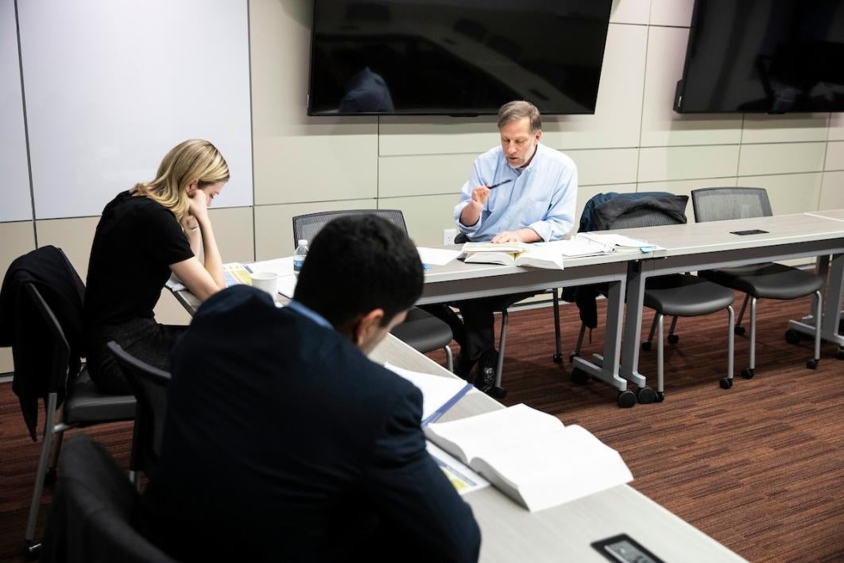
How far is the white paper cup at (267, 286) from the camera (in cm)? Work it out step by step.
Opposite edges: (275, 272), (275, 300)
Actual span ≈ 9.9 cm
Span in the image = 300 - 272 = 28 px
Focal length ≈ 830 px
Distance from the camera = focal length · actual span / span in the image = 830 · 9.9 / 28 = 293.5 cm
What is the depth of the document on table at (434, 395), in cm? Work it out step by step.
Opposite edges: (386, 363), (427, 426)
Actual span ≈ 18.7 cm
Span in the image = √((427 - 386)² + (426 - 363)²) = 75 px
Distance from the camera = focal length · actual span / span in the image = 830 · 18.7 / 75 = 206.9 cm
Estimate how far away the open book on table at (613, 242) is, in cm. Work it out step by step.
Opposite edges: (575, 237), (658, 246)
Actual span ≈ 39.0 cm
Span in the image = √((658 - 575)² + (246 - 237)²) = 83 px
Distance from the camera = focal length · actual span / span in the image = 830 · 39.0 / 83 = 390.0 cm
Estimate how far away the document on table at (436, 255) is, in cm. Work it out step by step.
Opposite edges: (417, 249), (461, 252)
Actual span ≈ 19.1 cm
Span in the image = √((461 - 417)² + (252 - 249)²) = 44 px
Distance from the camera = focal length · actual span / span in the image = 830 · 19.1 / 44 = 360.3 cm
